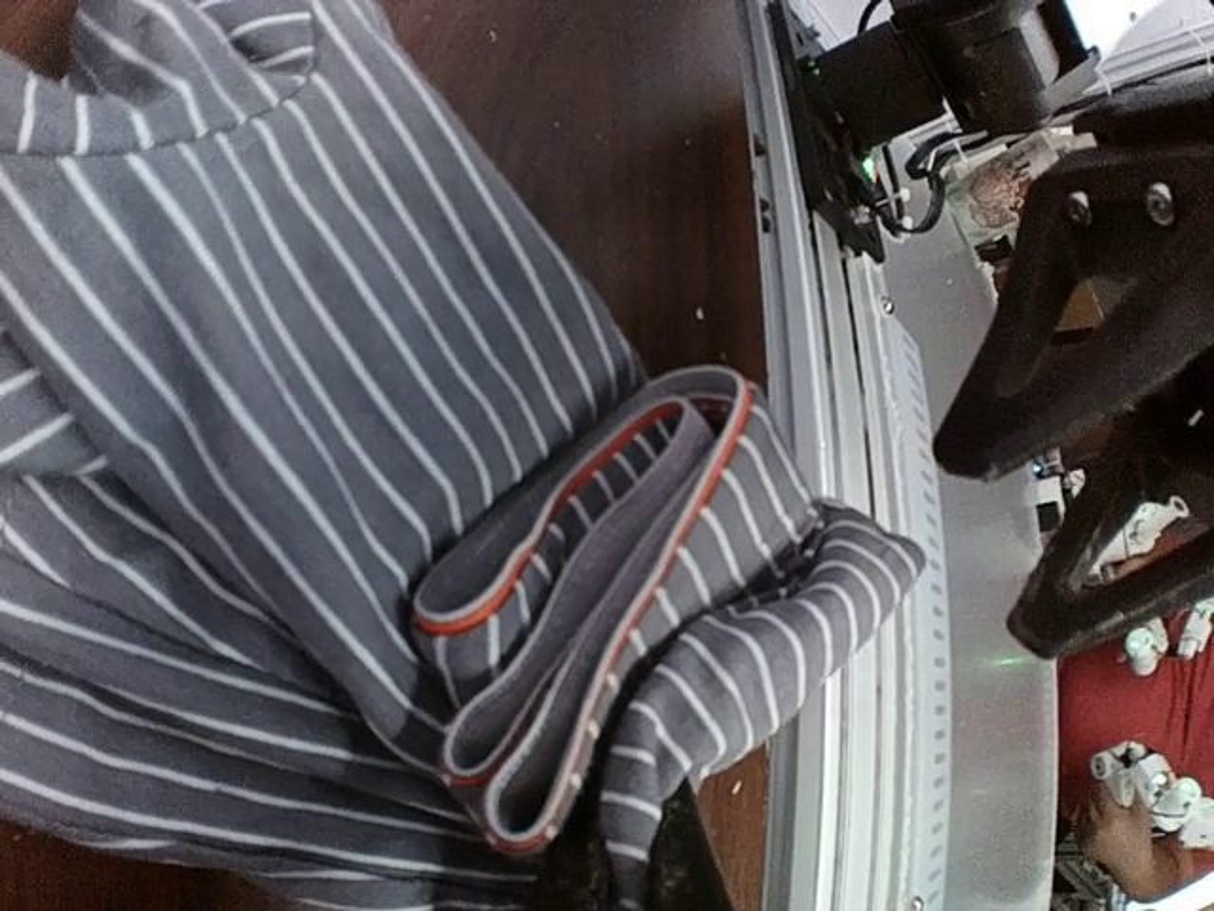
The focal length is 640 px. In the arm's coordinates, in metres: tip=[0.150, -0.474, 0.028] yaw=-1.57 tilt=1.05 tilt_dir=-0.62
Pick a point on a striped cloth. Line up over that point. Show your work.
Striped cloth: at (376, 568)
Going straight down, the gripper lands at: (567, 789)
Offset right in the image ≈ -0.044 m
Offset up in the image ≈ 0.032 m
Image right, in the arm's axes = (cos(yaw), sin(yaw)) = (cos(-1.57), sin(-1.57)) = (0.001, -1.000)
Image up, in the arm's axes = (-sin(yaw), cos(yaw)) = (1.000, 0.001)
Move = offset right × image right + offset up × image up = -0.044 × (0.001, -1.000) + 0.032 × (1.000, 0.001) = (0.032, 0.044) m
New position = tip + move = (0.150, -0.474) + (0.032, 0.044) = (0.182, -0.430) m
Distance to move = √(0.032² + 0.044²) = 0.054 m
Already lined up (within 0.02 m)? 0.054 ≥ 0.02, so no
